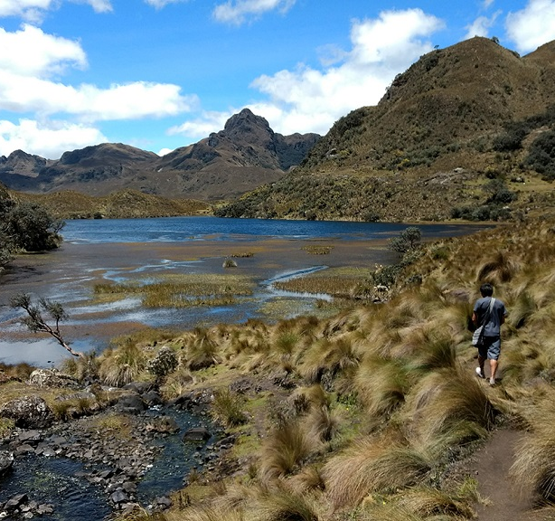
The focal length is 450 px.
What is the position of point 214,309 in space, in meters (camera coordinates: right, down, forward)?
(-4.32, 3.38, 30.83)

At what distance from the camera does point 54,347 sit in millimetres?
23500

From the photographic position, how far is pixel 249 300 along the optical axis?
33.2 metres

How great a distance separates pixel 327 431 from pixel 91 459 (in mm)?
6075

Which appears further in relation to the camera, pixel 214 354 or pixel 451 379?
pixel 214 354

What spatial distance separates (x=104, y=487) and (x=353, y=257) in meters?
49.7

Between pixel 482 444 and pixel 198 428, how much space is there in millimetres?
8481

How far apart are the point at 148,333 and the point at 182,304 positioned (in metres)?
8.88

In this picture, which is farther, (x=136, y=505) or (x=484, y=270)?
(x=484, y=270)

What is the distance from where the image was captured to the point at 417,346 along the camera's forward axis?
11156mm

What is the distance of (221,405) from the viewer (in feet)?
45.2

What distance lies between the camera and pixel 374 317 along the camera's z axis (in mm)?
15609

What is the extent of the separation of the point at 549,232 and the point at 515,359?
1744 centimetres

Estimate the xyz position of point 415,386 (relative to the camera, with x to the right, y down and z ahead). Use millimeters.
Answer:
(2892, 2645, 9414)

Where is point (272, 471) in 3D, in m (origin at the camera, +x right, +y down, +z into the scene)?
(-0.10, 4.14, 8.80)

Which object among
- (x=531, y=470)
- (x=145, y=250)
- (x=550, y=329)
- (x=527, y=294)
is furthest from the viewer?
(x=145, y=250)

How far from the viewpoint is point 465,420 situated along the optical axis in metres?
7.02

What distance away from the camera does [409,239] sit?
51.6 meters

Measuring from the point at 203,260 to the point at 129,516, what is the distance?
1977 inches

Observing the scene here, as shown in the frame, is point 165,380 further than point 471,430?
Yes

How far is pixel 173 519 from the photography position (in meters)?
6.91

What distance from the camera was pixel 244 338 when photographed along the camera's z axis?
20.3m

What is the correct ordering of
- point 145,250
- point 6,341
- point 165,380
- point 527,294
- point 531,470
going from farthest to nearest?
1. point 145,250
2. point 6,341
3. point 165,380
4. point 527,294
5. point 531,470
